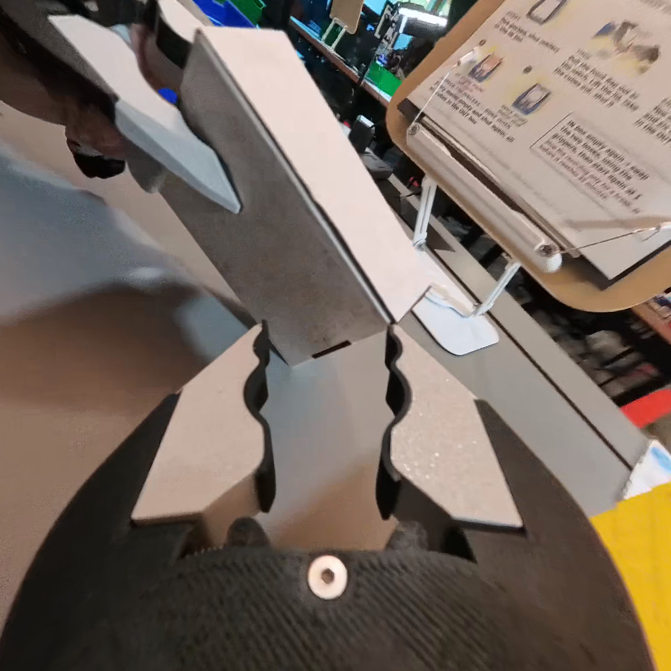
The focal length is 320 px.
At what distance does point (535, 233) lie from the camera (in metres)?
0.29

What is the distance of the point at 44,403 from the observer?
0.15 metres

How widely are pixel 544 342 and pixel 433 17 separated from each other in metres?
2.14

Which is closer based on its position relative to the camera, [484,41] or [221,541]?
[221,541]

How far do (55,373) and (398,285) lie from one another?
0.591 feet

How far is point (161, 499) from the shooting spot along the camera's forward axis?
0.06 m

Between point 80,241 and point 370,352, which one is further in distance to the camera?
point 370,352

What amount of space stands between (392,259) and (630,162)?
25.6cm

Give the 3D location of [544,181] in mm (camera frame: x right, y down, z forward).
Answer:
(188, -137, 303)

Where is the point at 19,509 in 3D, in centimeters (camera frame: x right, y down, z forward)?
(-12.4, 6.9, 12.1)

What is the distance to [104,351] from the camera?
17.9 cm

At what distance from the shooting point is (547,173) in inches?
11.94

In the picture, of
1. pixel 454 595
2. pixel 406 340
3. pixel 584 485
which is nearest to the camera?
pixel 454 595

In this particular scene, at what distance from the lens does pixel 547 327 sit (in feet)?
10.66

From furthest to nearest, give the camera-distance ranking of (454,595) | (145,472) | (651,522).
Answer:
(651,522) → (145,472) → (454,595)

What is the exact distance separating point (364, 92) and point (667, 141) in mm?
2482

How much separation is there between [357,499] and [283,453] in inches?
2.18

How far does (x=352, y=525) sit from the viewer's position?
185mm

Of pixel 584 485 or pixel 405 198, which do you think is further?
pixel 405 198

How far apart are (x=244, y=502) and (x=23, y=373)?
0.16m

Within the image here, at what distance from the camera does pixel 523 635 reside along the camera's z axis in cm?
4.2

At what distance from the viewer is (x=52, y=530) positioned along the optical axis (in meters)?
0.06

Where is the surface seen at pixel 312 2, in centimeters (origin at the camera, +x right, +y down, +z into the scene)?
(-27.9, -395.4, 410.7)
